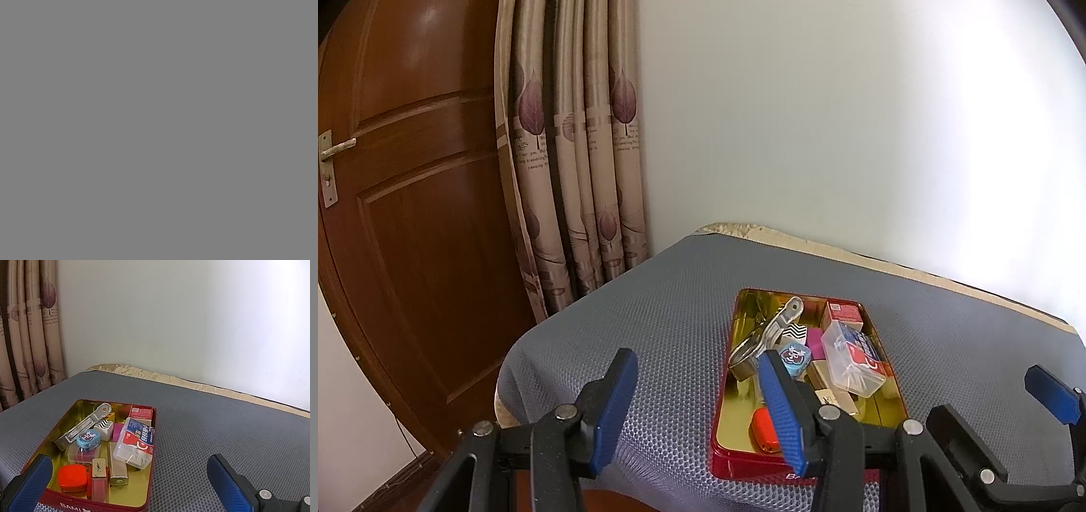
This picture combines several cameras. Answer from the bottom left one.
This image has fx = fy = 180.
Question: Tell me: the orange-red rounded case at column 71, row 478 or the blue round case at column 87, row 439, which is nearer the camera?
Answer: orange-red rounded case

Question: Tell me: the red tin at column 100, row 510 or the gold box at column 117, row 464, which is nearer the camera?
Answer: red tin

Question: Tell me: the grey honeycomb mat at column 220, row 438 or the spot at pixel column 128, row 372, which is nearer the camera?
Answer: grey honeycomb mat at column 220, row 438

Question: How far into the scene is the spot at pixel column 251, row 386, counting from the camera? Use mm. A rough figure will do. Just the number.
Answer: 596

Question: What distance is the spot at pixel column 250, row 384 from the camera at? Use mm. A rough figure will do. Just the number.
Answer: 595

